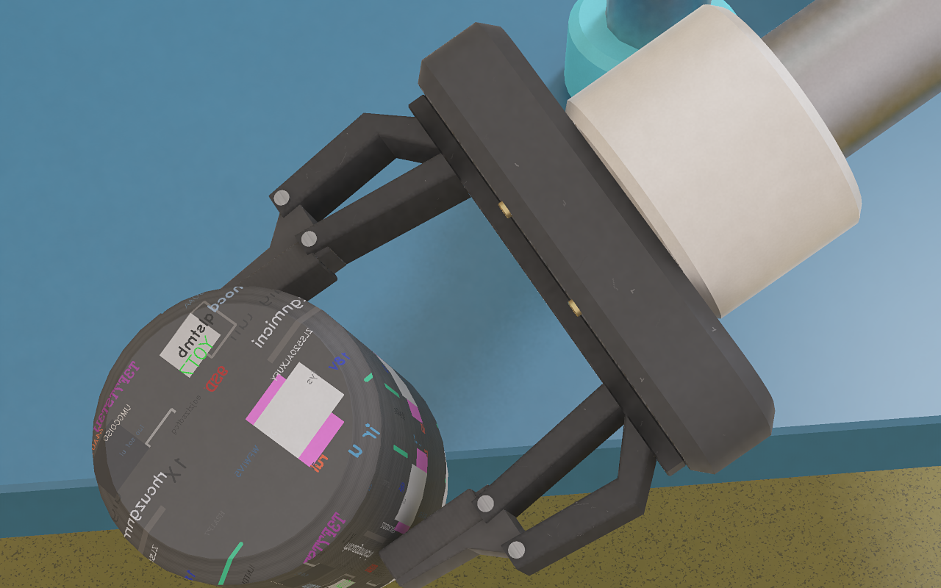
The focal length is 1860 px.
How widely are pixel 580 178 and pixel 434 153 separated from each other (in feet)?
0.17

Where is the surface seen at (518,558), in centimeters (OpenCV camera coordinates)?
(1.3, 7.0, 49.4)

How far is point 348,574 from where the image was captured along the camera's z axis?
1.660 ft

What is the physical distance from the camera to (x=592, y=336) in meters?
0.51

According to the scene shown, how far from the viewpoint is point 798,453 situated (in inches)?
26.18

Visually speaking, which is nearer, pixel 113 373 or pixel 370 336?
pixel 113 373

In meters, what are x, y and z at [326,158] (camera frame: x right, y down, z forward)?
(-0.041, -0.039, 0.530)

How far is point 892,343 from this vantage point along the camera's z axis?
26.96 inches

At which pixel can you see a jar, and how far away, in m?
(263, 445), 0.469 m

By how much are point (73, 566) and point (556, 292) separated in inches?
41.66

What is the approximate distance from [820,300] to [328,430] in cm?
28.8

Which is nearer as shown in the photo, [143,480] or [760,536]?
[143,480]

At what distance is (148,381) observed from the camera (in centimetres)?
47.8

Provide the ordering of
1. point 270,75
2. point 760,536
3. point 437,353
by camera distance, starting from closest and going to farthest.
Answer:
point 437,353
point 270,75
point 760,536

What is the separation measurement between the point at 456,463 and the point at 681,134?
0.20 m

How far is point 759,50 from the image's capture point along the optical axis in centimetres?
48.7

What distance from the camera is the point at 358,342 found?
0.49m

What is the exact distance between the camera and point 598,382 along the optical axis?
66.8 centimetres
